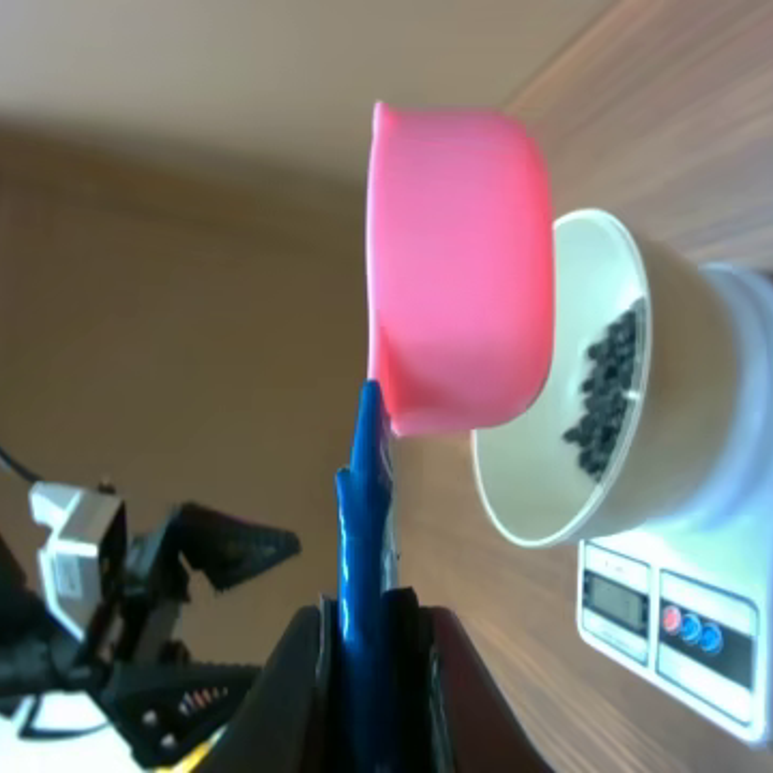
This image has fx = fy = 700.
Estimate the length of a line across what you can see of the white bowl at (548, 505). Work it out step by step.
Actual size ~ 13.4 cm
Edge pixels: (558, 541), (671, 251)
Size in the image = sqrt((671 - 558)**2 + (541 - 251)**2) = 311 px
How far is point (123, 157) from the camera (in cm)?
103.3
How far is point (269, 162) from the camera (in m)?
1.047
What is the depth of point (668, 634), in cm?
35.1
